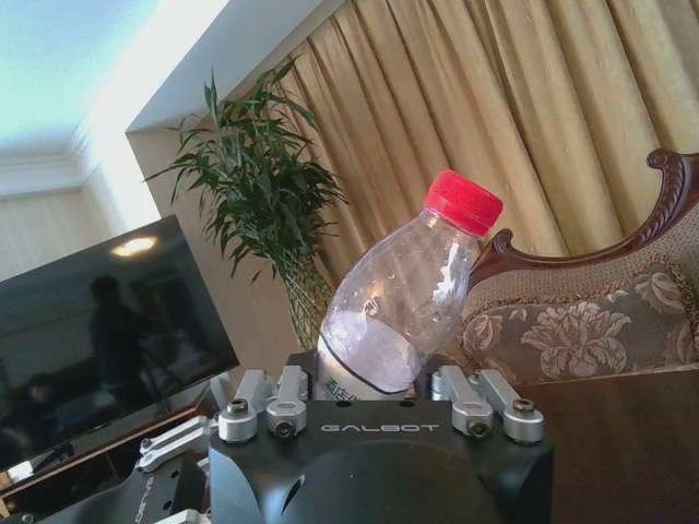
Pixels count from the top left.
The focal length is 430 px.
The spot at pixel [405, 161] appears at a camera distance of 2430 mm.
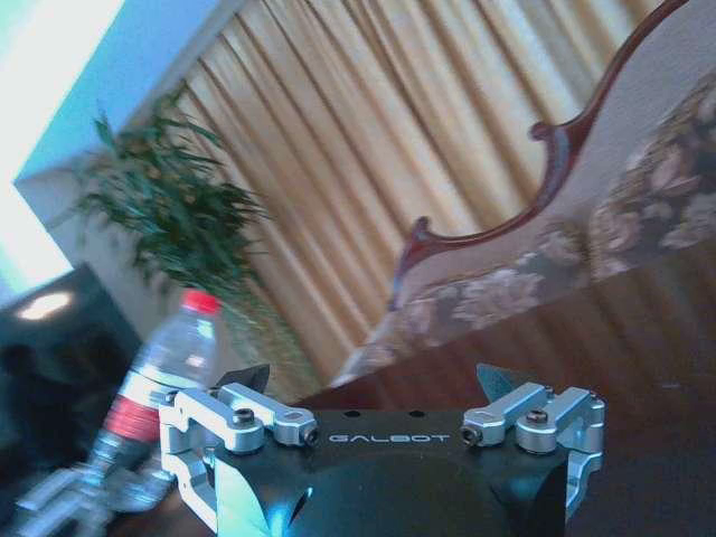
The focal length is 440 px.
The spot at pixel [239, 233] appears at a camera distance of 2254 mm.
